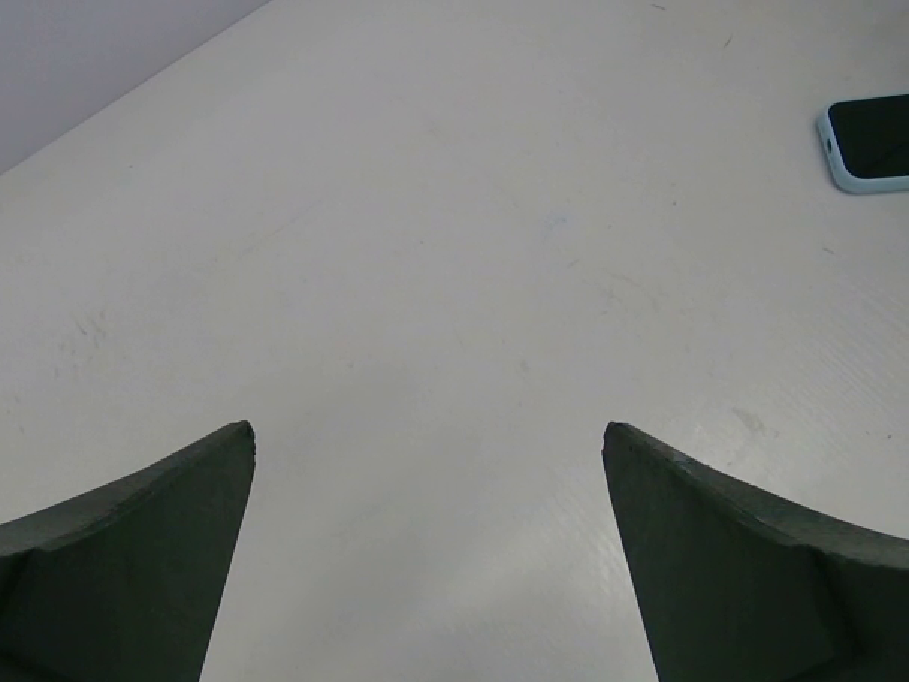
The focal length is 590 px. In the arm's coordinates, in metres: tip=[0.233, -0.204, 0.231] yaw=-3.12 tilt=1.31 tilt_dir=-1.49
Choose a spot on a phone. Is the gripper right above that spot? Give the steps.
Phone: pixel (864, 133)
Spot straight below the gripper: (504, 544)
Error right in the image ≈ 0.256 m
Error up in the image ≈ 0.258 m
Image right, in the arm's axes = (cos(yaw), sin(yaw)) = (cos(-3.12), sin(-3.12)) = (-1.000, -0.022)
Image up, in the arm's axes = (-sin(yaw), cos(yaw)) = (0.022, -1.000)
Move = error right × image right + error up × image up = 0.256 × (-1.000, -0.022) + 0.258 × (0.022, -1.000) = (-0.250, -0.264) m
New position = tip + move = (0.233, -0.204) + (-0.250, -0.264) = (-0.017, -0.468) m
Length of the move = √((-0.250)² + (-0.264)²) = 0.364 m
Lined up (within 0.02 m)? 0.364 ≥ 0.02, so no
